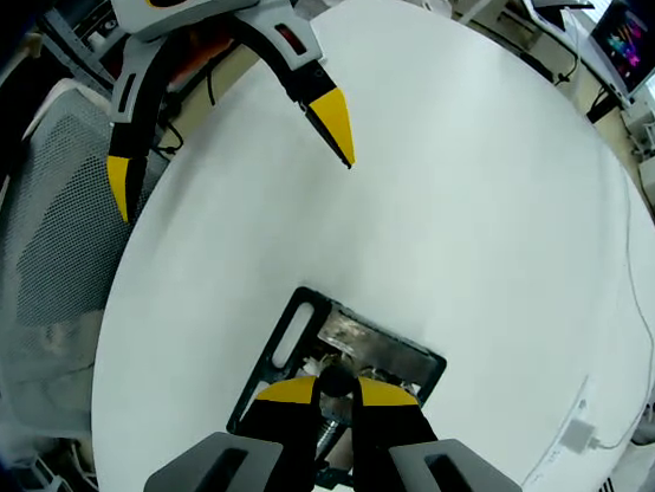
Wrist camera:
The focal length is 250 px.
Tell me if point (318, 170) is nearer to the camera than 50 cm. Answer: yes
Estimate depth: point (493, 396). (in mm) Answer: 164 mm
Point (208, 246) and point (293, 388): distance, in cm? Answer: 14.8 cm
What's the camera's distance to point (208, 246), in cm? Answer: 19.3 cm
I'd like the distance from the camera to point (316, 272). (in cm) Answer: 18.7 cm
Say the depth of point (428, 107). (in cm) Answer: 21.4 cm
